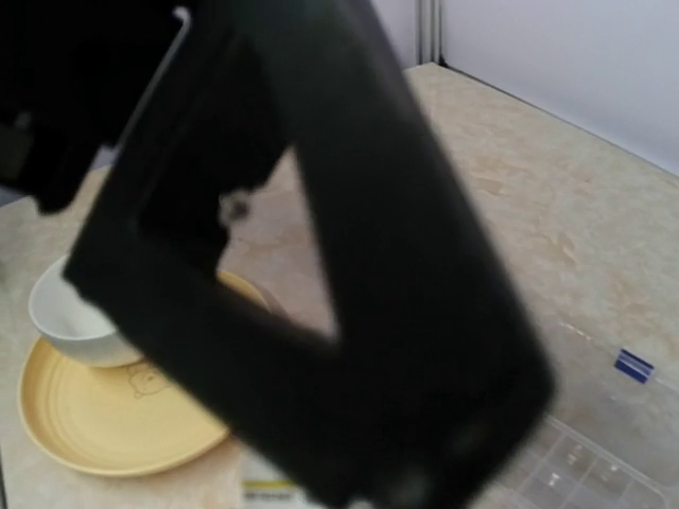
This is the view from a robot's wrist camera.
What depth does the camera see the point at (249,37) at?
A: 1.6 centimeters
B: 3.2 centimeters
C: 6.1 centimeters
C

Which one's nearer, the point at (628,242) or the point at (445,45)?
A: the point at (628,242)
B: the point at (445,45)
A

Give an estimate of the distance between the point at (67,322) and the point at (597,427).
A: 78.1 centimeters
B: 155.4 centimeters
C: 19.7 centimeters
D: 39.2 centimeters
D

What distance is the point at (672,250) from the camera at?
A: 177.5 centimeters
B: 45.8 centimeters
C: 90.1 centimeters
B

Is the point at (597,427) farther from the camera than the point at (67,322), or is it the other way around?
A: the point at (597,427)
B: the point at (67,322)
B

